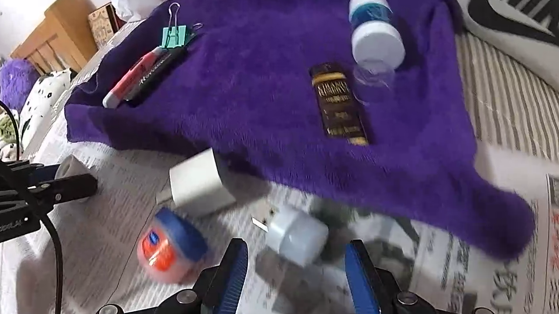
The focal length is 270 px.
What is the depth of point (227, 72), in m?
0.206
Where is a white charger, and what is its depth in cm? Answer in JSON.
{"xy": [196, 184], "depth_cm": 13.1}
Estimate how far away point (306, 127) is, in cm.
16.1
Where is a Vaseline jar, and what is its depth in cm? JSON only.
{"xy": [170, 250], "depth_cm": 12.0}
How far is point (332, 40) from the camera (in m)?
0.203
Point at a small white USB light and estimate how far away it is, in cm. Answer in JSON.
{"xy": [297, 235], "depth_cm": 11.5}
